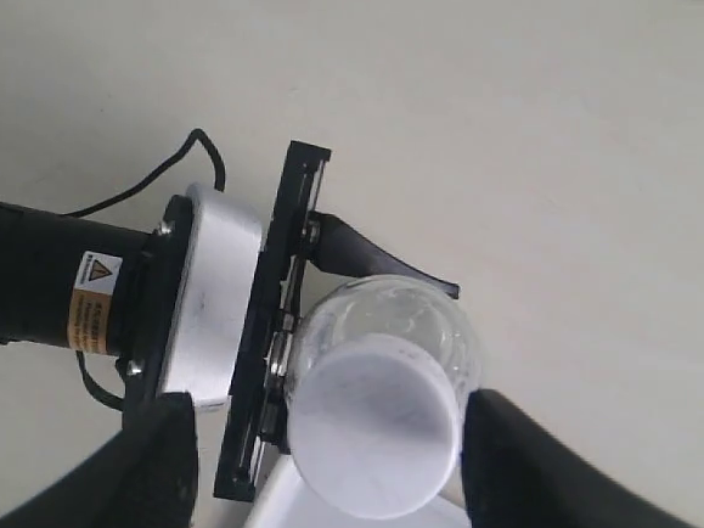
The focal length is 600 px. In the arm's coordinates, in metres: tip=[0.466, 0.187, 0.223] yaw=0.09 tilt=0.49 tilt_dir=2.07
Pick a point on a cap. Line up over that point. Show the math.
Cap: pixel (373, 426)
Going straight down, the gripper lands at: (337, 430)
Gap right in the picture ≈ 0.007 m
Gap up in the picture ≈ 0.000 m
Picture right, in the arm's axes = (cos(yaw), sin(yaw)) = (cos(0.09), sin(0.09)) = (0.996, 0.090)
Picture up, in the arm's axes = (-sin(yaw), cos(yaw)) = (-0.090, 0.996)
Move = gap right × picture right + gap up × picture up = 0.007 × (0.996, 0.090) + 0.000 × (-0.090, 0.996) = (0.007, 0.001) m
Goal = tip + move = (0.466, 0.187) + (0.007, 0.001) = (0.473, 0.188) m
Distance to move = √(0.007² + 0.001²) = 0.007 m
Lined up already (within 0.02 m)? 0.007 < 0.02, so yes
